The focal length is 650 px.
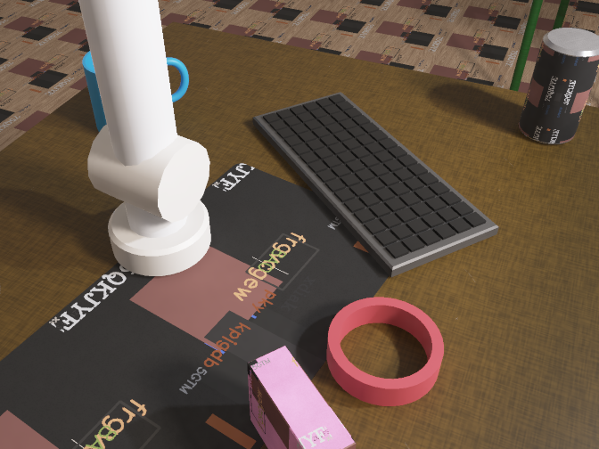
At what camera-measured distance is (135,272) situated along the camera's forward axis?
614mm

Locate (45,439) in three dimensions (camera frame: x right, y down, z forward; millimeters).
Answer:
(-195, 166, 488)

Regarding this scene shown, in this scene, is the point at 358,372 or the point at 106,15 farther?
the point at 358,372

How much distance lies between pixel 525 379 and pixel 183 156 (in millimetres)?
342

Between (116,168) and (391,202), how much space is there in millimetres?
286

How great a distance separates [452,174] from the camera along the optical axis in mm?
748

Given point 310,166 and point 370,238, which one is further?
point 310,166

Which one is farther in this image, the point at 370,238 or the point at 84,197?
the point at 84,197

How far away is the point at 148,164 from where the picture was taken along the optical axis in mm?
545

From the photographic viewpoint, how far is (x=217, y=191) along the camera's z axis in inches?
28.24

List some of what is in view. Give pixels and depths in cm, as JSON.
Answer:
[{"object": "keyboard", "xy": [373, 183], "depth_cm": 70.5}, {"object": "can", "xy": [561, 85], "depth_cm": 73.8}]

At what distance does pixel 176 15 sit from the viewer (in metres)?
2.673

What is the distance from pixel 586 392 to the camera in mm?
534

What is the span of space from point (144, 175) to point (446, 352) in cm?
29.9

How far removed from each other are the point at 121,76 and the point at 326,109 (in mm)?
369

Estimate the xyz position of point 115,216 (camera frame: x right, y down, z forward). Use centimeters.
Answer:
(-18.1, -0.7, 62.9)

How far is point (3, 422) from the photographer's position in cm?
49.7

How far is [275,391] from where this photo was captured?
1.437 ft
